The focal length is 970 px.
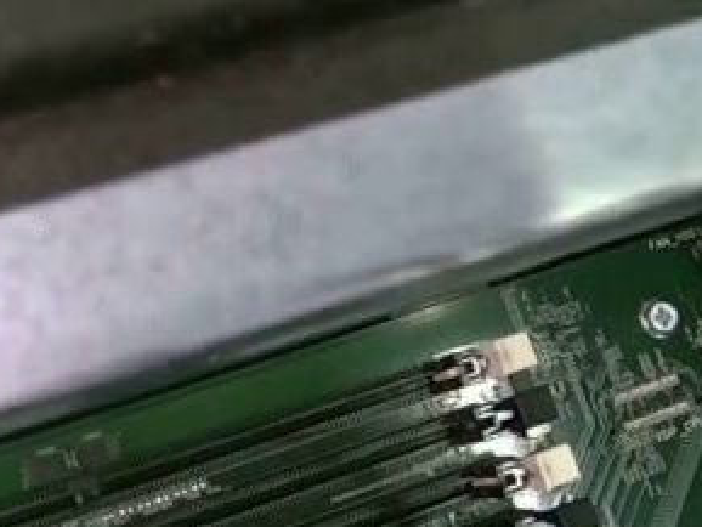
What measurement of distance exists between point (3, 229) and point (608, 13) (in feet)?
0.081

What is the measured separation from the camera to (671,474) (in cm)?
20.0

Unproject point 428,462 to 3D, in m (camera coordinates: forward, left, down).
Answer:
(0.186, -0.014, 0.037)

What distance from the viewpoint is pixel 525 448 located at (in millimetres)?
178

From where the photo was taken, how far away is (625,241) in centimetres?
20.8

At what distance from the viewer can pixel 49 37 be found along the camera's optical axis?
3.3 cm

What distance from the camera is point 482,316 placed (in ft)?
0.647

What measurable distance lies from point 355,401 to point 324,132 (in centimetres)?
15.3

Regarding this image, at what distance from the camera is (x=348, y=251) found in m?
0.035

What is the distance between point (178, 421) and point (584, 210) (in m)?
0.150

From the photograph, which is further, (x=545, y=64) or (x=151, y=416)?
(x=151, y=416)

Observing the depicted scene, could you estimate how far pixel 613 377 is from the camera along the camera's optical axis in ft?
0.661

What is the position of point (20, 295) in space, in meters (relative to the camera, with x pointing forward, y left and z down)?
(0.032, 0.011, 0.001)

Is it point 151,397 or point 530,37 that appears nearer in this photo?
point 530,37

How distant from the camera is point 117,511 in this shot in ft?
0.566

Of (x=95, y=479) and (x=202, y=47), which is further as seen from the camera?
(x=95, y=479)

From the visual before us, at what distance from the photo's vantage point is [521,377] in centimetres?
17.8

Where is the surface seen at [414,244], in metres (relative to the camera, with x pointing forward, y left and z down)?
(0.036, -0.002, -0.001)

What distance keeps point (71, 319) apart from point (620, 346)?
0.183 metres
